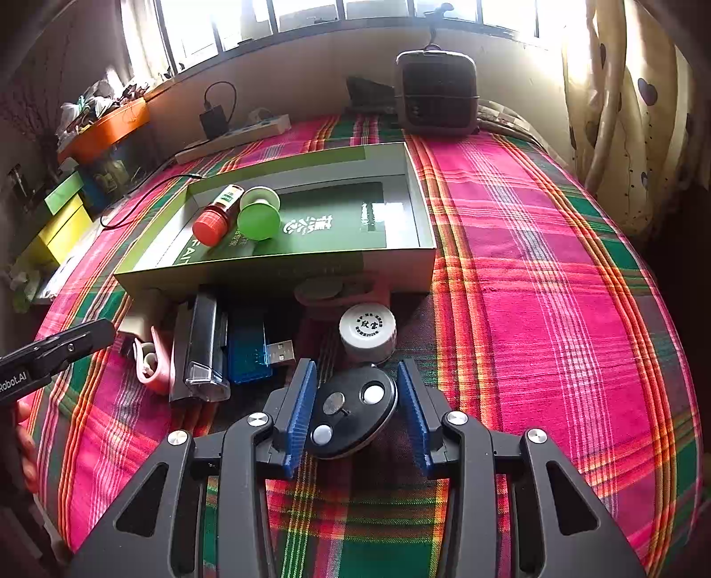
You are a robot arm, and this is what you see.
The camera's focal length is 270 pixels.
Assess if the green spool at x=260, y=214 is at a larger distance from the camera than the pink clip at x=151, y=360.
yes
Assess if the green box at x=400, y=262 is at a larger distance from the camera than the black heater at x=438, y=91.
no
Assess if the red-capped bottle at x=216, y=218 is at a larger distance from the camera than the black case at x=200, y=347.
yes
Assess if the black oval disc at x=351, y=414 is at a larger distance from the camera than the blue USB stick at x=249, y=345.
no
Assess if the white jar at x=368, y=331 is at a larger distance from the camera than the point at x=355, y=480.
yes
